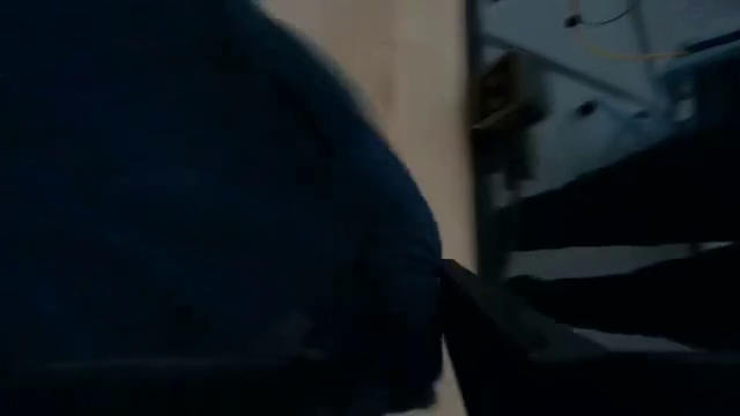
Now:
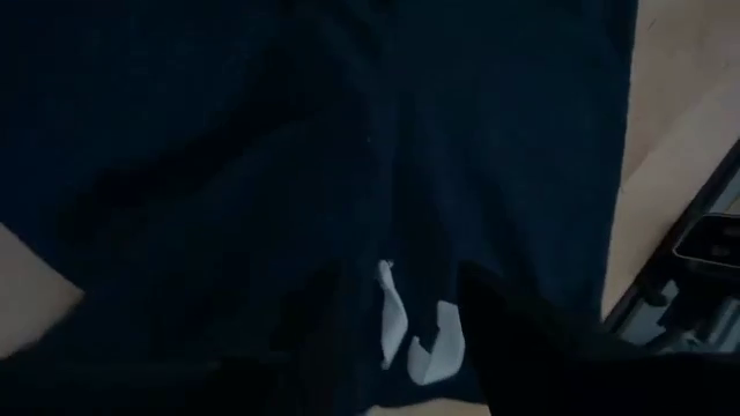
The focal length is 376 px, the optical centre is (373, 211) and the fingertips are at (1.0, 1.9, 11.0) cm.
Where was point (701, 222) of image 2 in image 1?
[480, 84]
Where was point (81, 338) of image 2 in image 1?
out of view
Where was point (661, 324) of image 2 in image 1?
[508, 187]
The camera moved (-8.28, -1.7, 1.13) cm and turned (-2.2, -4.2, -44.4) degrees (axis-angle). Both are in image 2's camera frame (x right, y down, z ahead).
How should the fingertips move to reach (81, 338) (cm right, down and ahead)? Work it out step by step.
In image 1: out of view, so can't triangulate
Depth ≈ 12.6 cm
Right of the camera = (x − centre x) × depth / focal length = (81 − 373) × 12.6 / 376 = -9.8 cm
Down from the camera = (y − centre y) × depth / focal length = (338 − 211) × 12.6 / 376 = 4.3 cm
From the fingertips = (right, down, depth) − fingertips = (-9.8, 4.3, 12.6) − (1.0, 1.9, 11.0) = (-10.8, 2.4, 1.6) cm
If I closed now, would that point be between the fingertips? no
